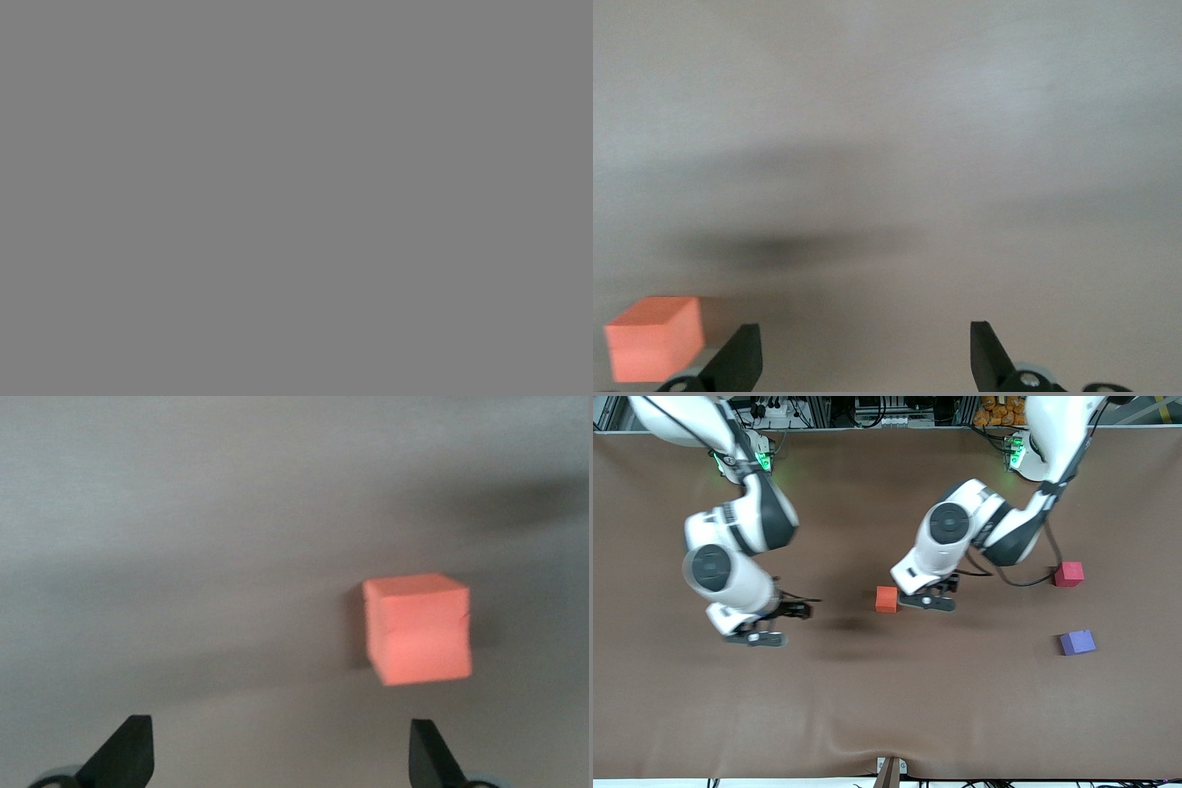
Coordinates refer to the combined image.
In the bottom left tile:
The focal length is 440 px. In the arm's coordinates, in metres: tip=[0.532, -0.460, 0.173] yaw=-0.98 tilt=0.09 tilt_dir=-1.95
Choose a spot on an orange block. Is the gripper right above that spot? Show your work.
Orange block: pixel (418, 630)
Going straight down, the gripper lands at: (285, 622)
Gap right in the picture ≈ 0.087 m
Gap up in the picture ≈ 0.008 m
Picture right, in the arm's axes = (cos(yaw), sin(yaw)) = (cos(-0.98), sin(-0.98)) = (0.557, -0.830)
Picture up, in the arm's axes = (-sin(yaw), cos(yaw)) = (0.830, 0.557)
Move = gap right × picture right + gap up × picture up = 0.087 × (0.557, -0.830) + 0.008 × (0.830, 0.557) = (0.055, -0.068) m
Goal = tip + move = (0.532, -0.460) + (0.055, -0.068) = (0.587, -0.528) m
Distance to move = √(0.055² + (-0.068)²) = 0.087 m
Lined up (within 0.02 m)? 0.087 ≥ 0.02, so no
